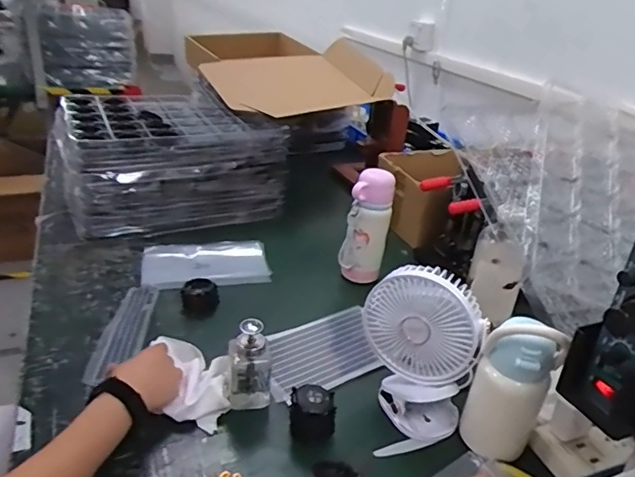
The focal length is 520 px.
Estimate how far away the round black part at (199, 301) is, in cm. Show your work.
Opposite edges: (199, 278), (199, 319)
Physical span ≈ 6.8 cm
Apparent span = 319 - 278 = 41 px
Distance from the camera = focal length · physical span / apparent span = 520 · 6.8 / 41 = 86.2 cm
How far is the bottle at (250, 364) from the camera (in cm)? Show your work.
Opposite edges: (249, 317), (250, 410)
Physical span ≈ 11.9 cm
Apparent span = √((250 - 249)² + (410 - 317)²) = 93 px
Distance from the camera = focal length · physical span / apparent span = 520 · 11.9 / 93 = 66.5 cm
